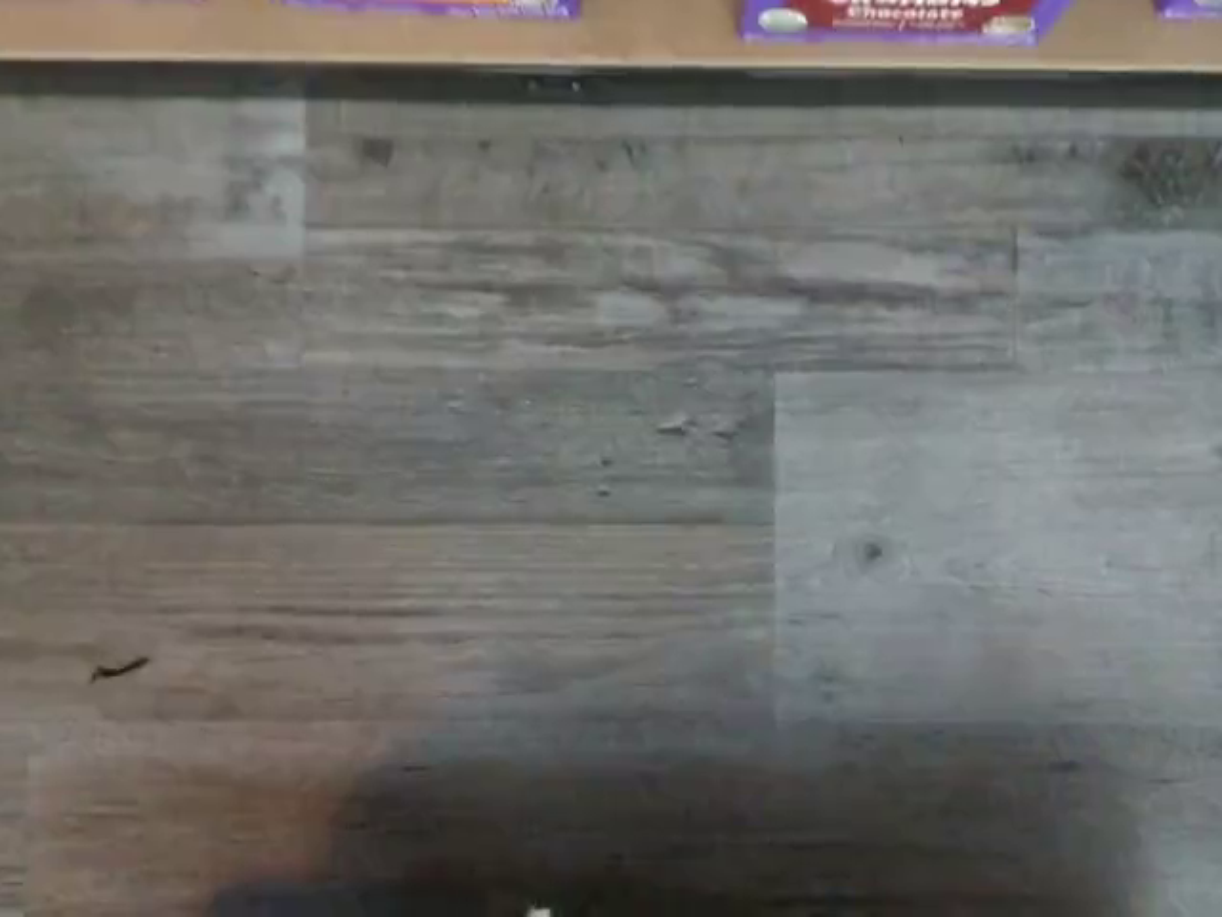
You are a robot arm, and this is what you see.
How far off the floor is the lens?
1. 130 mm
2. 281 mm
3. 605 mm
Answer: 3
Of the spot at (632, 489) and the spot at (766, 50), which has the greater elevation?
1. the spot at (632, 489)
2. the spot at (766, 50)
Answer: 2
